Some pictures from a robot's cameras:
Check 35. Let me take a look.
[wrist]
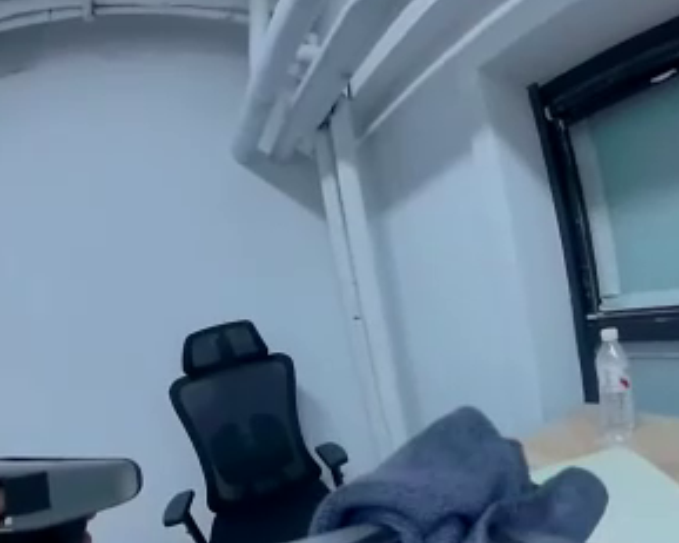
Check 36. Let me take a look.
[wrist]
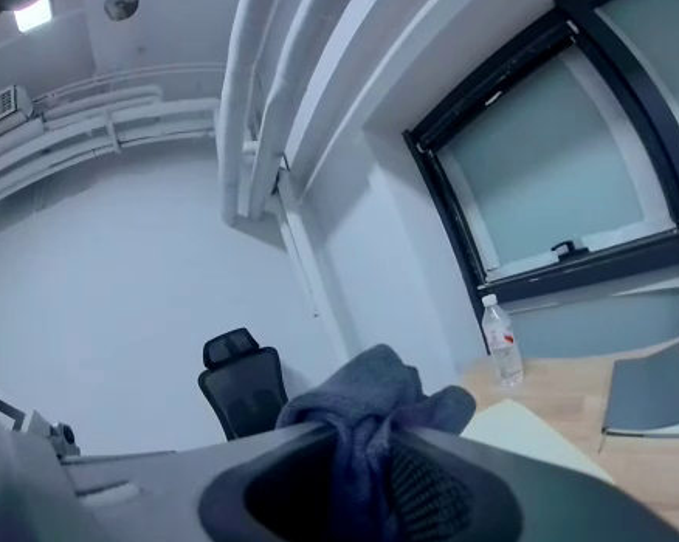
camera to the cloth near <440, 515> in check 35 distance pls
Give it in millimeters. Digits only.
81
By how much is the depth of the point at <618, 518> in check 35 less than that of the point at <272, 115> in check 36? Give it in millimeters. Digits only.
766
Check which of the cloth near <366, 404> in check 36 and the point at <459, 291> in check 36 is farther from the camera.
point at <459, 291> in check 36
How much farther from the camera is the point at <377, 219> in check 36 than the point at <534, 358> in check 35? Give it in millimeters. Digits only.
166
